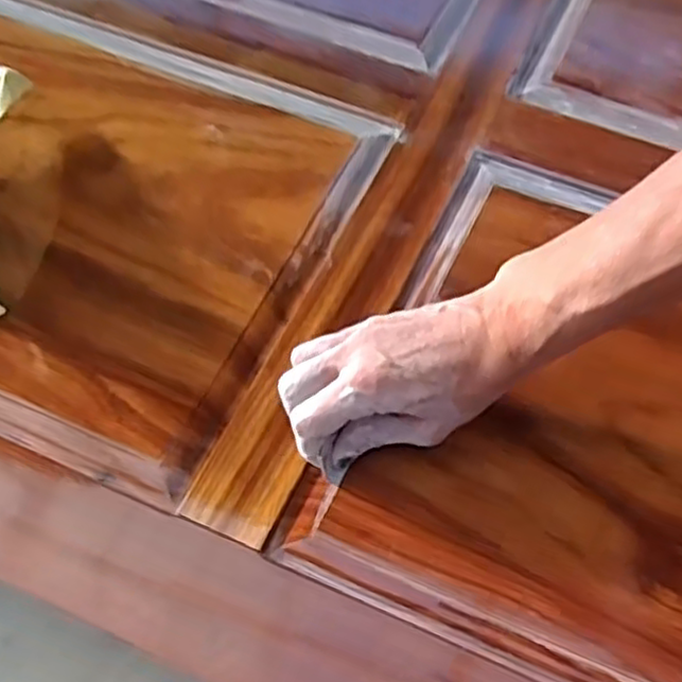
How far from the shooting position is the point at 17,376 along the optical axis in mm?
501

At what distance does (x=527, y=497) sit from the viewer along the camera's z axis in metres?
0.438

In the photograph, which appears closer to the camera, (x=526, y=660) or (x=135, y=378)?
(x=526, y=660)

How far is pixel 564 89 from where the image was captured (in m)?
0.612

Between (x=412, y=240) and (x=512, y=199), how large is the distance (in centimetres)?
7.8

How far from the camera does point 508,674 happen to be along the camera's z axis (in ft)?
1.263

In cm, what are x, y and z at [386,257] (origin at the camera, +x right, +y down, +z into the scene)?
(3.3, -5.4, 54.4)

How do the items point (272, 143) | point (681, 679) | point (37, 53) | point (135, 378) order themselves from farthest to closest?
1. point (37, 53)
2. point (272, 143)
3. point (135, 378)
4. point (681, 679)

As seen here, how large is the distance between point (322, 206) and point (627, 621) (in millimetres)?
346

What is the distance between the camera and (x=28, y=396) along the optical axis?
1.621ft

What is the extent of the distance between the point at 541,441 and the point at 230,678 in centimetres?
23.5

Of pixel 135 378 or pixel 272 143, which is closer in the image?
pixel 135 378

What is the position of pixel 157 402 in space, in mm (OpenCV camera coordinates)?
(-117, 43, 485)

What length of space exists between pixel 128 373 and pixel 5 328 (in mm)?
94

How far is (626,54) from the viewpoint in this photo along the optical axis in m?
0.628

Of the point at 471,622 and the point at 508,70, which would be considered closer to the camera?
the point at 471,622

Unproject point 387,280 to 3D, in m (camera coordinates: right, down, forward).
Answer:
(0.033, -0.037, 0.536)

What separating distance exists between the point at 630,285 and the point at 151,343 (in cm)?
30.5

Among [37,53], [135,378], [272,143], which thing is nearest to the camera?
[135,378]

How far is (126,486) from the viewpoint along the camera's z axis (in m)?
0.460

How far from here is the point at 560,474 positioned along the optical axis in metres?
0.444

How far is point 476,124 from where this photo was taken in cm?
59.5

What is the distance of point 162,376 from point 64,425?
70 millimetres
